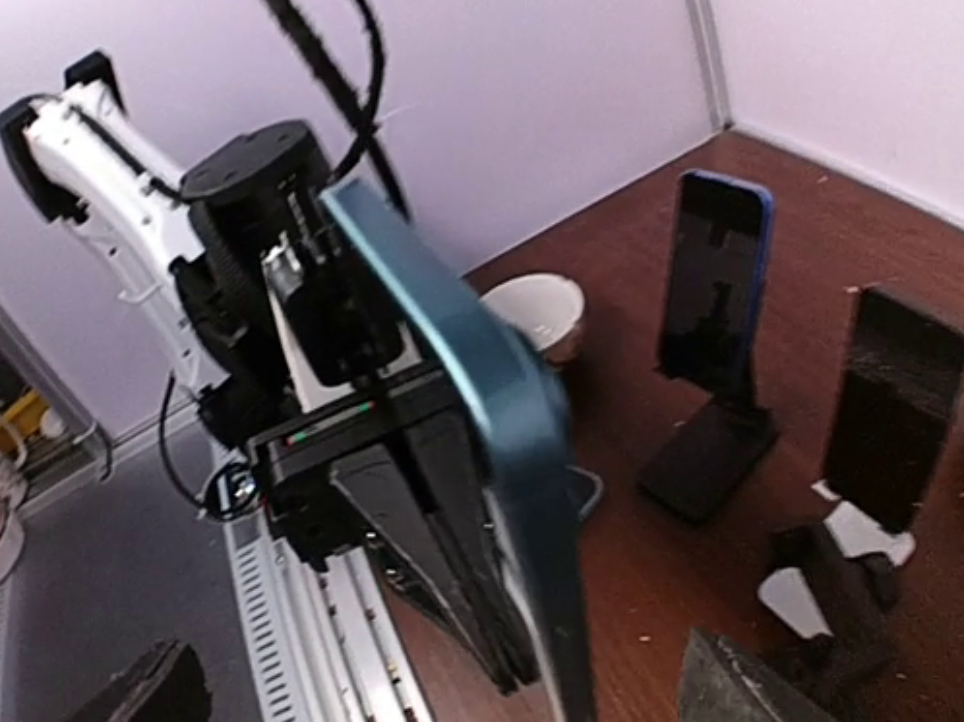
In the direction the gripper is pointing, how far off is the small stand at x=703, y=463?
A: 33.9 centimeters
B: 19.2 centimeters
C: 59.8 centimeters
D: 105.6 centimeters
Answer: A
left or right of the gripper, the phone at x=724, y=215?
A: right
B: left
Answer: A
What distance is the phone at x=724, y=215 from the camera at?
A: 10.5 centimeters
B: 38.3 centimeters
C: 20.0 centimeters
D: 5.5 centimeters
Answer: B
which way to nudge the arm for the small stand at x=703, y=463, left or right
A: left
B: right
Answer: B
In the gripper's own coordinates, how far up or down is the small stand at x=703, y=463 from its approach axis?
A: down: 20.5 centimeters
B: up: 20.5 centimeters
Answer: A
